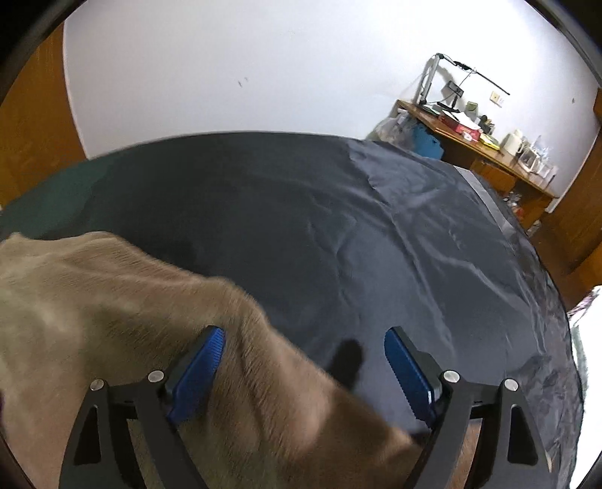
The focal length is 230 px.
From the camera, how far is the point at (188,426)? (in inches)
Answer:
3.1 inches.
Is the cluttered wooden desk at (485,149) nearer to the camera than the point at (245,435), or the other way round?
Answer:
The point at (245,435).
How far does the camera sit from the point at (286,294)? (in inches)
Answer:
6.0 inches.
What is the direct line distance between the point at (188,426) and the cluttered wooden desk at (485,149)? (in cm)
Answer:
149.2 centimeters.
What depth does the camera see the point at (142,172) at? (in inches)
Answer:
8.7 inches.
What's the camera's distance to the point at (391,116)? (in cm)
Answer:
112.7 centimeters.
